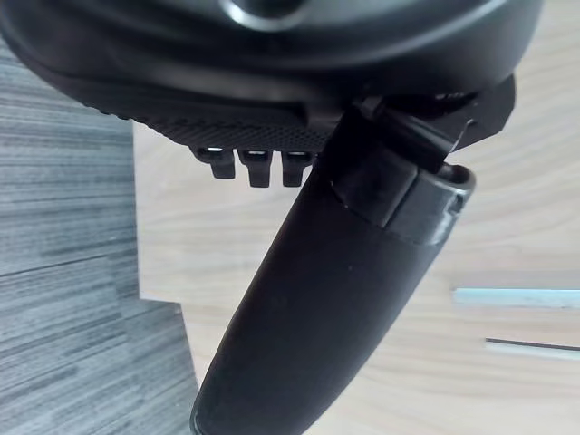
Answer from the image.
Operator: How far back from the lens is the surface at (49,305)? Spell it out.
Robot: Forty-nine centimetres.
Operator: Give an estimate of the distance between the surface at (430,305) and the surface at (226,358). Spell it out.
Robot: Twenty-six centimetres.
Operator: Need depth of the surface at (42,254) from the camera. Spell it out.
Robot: Forty-nine centimetres.
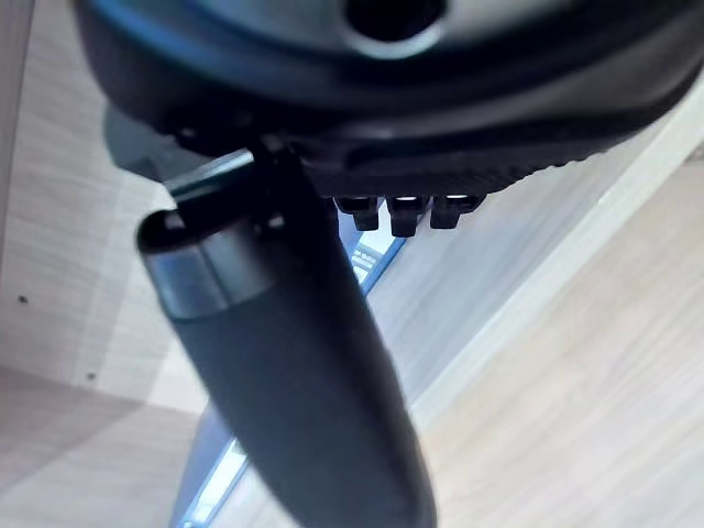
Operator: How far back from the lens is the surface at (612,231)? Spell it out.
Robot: Thirteen centimetres.
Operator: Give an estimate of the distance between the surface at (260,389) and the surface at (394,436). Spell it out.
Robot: Three centimetres.
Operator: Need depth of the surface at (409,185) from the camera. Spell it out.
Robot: Seven centimetres.
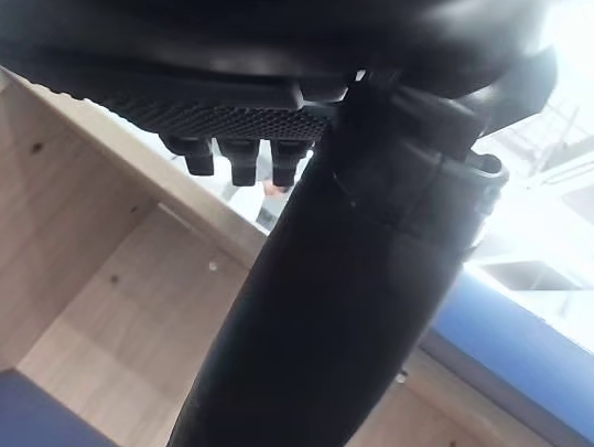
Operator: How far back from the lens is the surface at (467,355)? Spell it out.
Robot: Fifteen centimetres.
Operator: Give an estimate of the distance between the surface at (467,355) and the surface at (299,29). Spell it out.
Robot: Sixteen centimetres.
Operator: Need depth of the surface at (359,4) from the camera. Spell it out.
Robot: Four centimetres.
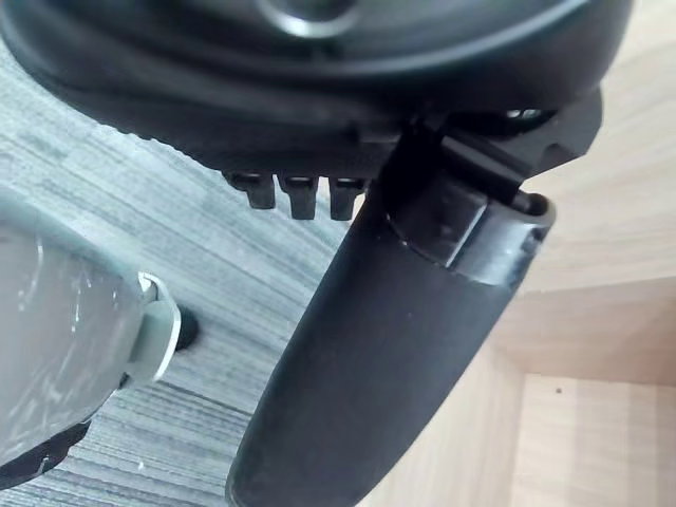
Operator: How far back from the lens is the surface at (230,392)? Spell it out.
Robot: Forty-eight centimetres.
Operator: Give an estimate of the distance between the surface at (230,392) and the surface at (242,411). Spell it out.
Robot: Four centimetres.
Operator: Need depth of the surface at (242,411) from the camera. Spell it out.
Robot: Forty-eight centimetres.
